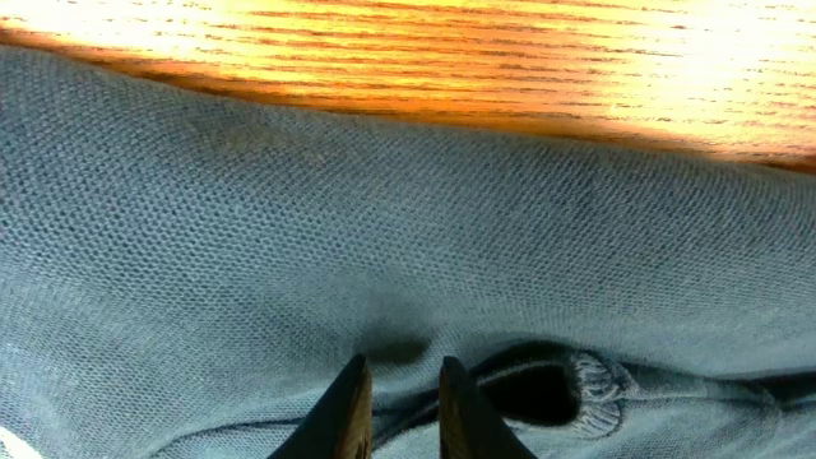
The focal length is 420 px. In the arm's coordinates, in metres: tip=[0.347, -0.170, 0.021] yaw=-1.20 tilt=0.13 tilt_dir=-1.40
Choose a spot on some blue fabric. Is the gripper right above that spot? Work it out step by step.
Blue fabric: pixel (245, 241)
Where the gripper would land: (402, 362)
Gap right in the picture ≈ -0.027 m
Gap up in the picture ≈ 0.042 m
Picture right, in the arm's axes = (cos(yaw), sin(yaw)) = (cos(-1.20), sin(-1.20)) = (0.362, -0.932)
Picture up, in the arm's axes = (-sin(yaw), cos(yaw)) = (0.932, 0.362)
Move = gap right * picture right + gap up * picture up = -0.027 * (0.362, -0.932) + 0.042 * (0.932, 0.362) = (0.029, 0.040) m
New position = tip + move = (0.347, -0.170) + (0.029, 0.040) = (0.376, -0.130) m
Length of the move = sqrt(0.029^2 + 0.040^2) = 0.049 m
Lined up (within 0.02 m)? 0.049 >= 0.02, so no
